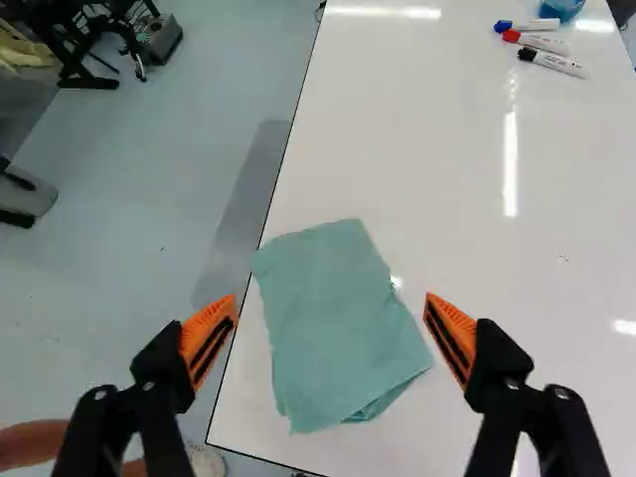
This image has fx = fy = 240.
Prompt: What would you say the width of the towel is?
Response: 17.3 centimetres

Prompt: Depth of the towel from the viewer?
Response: 28.5 centimetres

